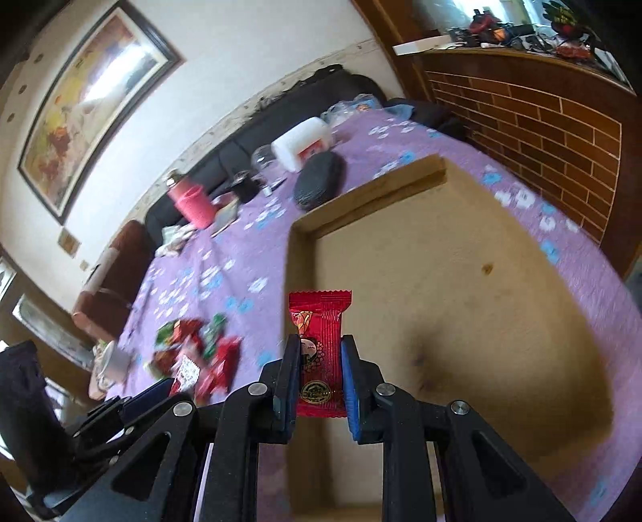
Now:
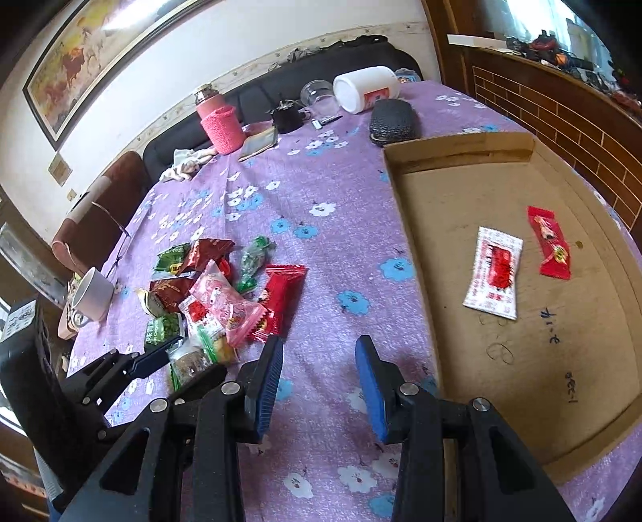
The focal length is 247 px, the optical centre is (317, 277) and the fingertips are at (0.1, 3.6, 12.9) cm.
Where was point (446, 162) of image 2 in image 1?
[356, 214]
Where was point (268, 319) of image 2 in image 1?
[218, 378]
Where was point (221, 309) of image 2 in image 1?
[190, 373]
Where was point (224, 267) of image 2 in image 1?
[196, 340]
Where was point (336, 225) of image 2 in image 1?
[266, 298]
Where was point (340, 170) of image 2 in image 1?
[275, 243]
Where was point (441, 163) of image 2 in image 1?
[349, 218]
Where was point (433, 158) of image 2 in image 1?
[340, 217]
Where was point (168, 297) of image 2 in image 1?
[164, 364]
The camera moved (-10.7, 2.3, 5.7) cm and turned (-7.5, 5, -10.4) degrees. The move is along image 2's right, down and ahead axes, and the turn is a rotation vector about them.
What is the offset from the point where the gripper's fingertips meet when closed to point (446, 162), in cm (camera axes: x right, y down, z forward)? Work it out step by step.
In image 1: (356, 214)
Lens distortion: too large to triangulate
Estimated depth ~ 22.5 cm
Right of the camera ~ 14.3 cm
Down from the camera ~ -12.8 cm
Offset = (right, down, depth) - fingertips = (14.3, -12.8, 22.5) - (0.1, 3.6, 12.9) = (14.2, -16.4, 9.6) cm
If I closed now, would that point be between the fingertips? no
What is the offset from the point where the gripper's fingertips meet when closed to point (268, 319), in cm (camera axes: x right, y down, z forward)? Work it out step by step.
In image 1: (218, 378)
Lens distortion: too large to triangulate
Estimated depth ~ 18.4 cm
Right of the camera = (x - centre x) * depth / focal length = (268 - 317) * 18.4 / 247 = -3.7 cm
Down from the camera = (y - centre y) * depth / focal length = (319 - 277) * 18.4 / 247 = 3.1 cm
Offset = (right, down, depth) - fingertips = (-3.7, 3.1, 18.4) - (0.1, 3.6, 12.9) = (-3.8, -0.5, 5.5) cm
If I closed now, would that point be between the fingertips? no
